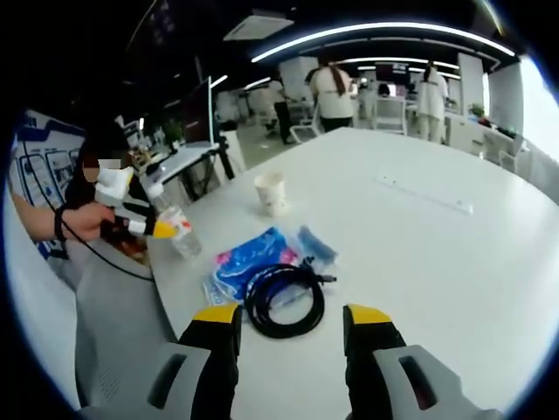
**Question:** If the paper cup stays put and the bottle near (x=185, y=241) is nudged so they touch, which way is the bottle near (x=185, y=241) nudged, left or right, as the camera sees it?
**Answer:** right

**Question:** If the paper cup is struck on the side facing away from the bottle near (x=185, y=241), which way does it get knocked from the camera's view, right or left?
**Answer:** left

